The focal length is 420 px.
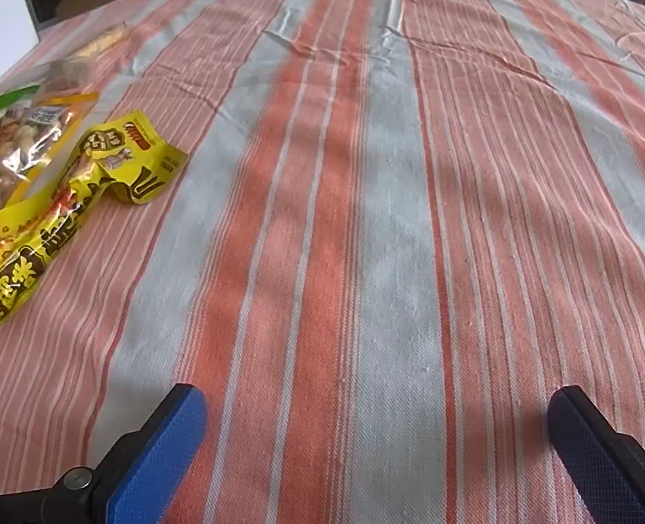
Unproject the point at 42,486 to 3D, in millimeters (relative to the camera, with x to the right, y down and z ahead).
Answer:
(-96, 73, 104)

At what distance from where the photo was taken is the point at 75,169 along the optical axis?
0.168 meters

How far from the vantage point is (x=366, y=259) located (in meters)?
0.144

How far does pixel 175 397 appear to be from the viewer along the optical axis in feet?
0.340

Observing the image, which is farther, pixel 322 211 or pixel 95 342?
pixel 322 211

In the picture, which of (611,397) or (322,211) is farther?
(322,211)

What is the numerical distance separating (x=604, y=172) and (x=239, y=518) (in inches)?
7.90

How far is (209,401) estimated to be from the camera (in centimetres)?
11.9

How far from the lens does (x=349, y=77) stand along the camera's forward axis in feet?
0.741

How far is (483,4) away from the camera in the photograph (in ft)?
1.003

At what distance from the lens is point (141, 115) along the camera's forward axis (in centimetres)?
20.6

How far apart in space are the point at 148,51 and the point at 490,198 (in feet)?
0.978

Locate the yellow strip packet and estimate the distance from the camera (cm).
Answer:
(37, 242), 15.3 cm

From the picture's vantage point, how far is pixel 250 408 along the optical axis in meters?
0.116

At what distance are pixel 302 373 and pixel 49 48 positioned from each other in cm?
52.4

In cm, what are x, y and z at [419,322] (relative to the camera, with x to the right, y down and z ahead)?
(3.0, 1.9, 12.7)

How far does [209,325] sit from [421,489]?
83mm

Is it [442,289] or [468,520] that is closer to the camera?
[468,520]
